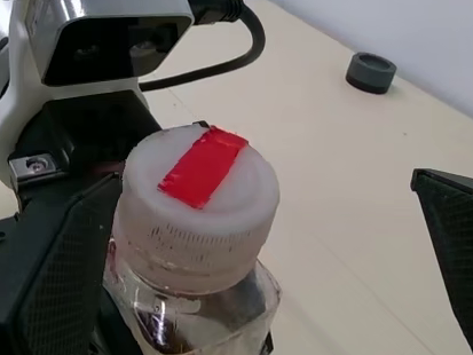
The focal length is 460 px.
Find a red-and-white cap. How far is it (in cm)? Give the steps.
Position in the image: (198, 182)
Edge pixels: (170, 288), (218, 129)
Span in the image = sqrt((218 - 170)^2 + (288 - 129)^2) = 166 px
Physical span: about 4.8 cm
Distance = focal length * physical span / span in the image = 460 * 4.8 / 166 = 13.3 cm
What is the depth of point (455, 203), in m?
0.087
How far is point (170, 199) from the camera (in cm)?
11.6
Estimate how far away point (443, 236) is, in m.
0.092
